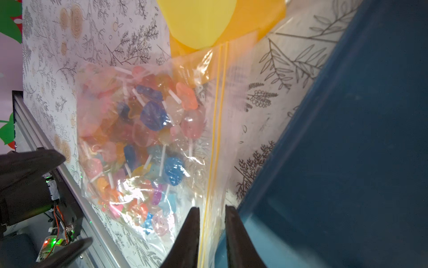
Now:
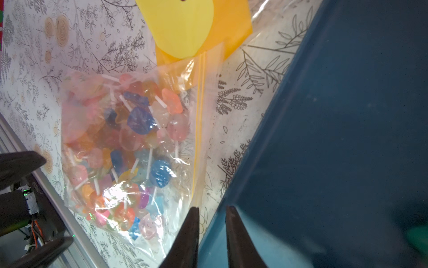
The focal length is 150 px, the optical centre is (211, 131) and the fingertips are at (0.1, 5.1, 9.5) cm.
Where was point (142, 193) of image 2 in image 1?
[155, 190]
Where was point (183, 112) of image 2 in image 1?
[198, 108]
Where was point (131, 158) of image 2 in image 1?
[144, 153]
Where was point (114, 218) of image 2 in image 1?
[128, 213]
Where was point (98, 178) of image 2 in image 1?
[112, 172]
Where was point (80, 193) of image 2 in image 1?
[95, 186]
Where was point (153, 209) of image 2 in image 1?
[166, 206]
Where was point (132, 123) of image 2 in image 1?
[145, 119]
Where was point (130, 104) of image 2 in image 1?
[143, 98]
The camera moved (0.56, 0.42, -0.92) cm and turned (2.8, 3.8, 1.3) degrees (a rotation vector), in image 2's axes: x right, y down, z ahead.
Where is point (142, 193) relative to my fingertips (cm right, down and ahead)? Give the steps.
In image 1: (155, 190)
Lens distortion: small
Corrected for the turn = (155, 190) rotated by (-2.8, -3.8, -1.3) degrees = (144, 202)
Disparity in y = 202 - 193 = 9 px, too small to triangulate
Depth by eye ≈ 14.2 cm
Right of the camera ≈ -6.5 cm
Down from the camera ≈ 5.5 cm
Offset = (right, down, depth) - fingertips = (-6.5, 5.5, 14.2) - (0.1, 5.1, 9.5) = (-6.6, 0.4, 4.7) cm
Between the fingers? no
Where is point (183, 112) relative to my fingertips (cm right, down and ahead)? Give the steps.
In image 1: (198, 108)
Lens distortion: small
Corrected for the turn = (198, 108) rotated by (-2.8, -3.8, -1.3) degrees = (188, 116)
Disparity in x = 188 - 183 = 5 px, too small to triangulate
Depth by eye ≈ 12.0 cm
Right of the camera = (x - centre x) × depth / focal length = (183 - 211) × 12.0 / 150 = -2.2 cm
Down from the camera = (y - centre y) × depth / focal length = (112 - 131) × 12.0 / 150 = -1.5 cm
Offset = (right, down, depth) - fingertips = (-2.2, -1.5, 12.0) - (0.1, 5.1, 9.5) = (-2.3, -6.6, 2.5) cm
Between the fingers? no
